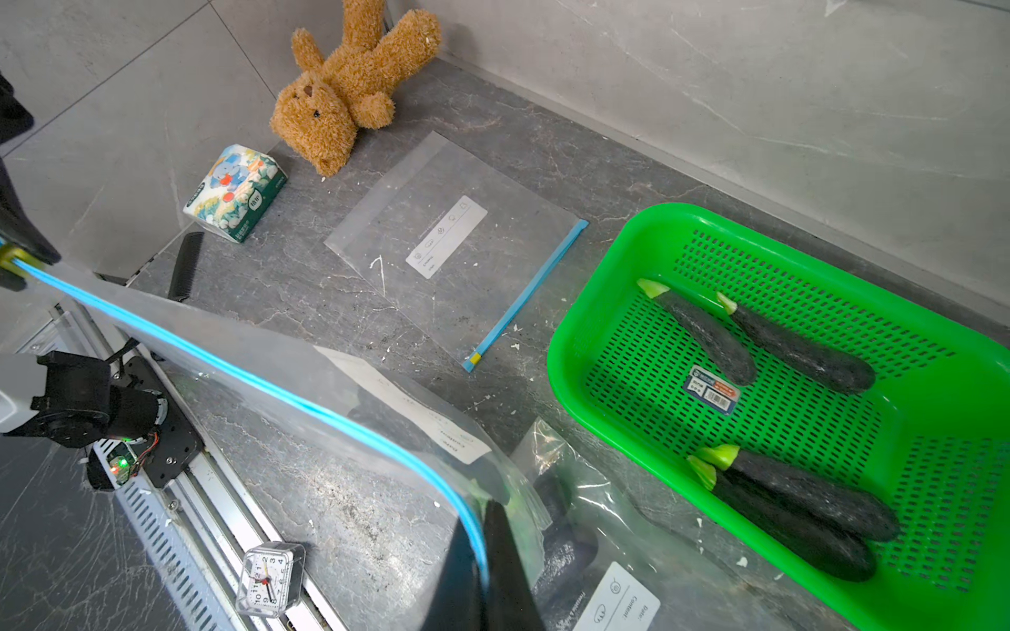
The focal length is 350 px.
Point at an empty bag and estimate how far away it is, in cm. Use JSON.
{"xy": [453, 245], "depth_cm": 53.7}
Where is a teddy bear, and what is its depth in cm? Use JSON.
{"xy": [338, 93], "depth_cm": 59.4}
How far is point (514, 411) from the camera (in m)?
0.442
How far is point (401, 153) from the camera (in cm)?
61.7
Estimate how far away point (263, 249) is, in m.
0.585
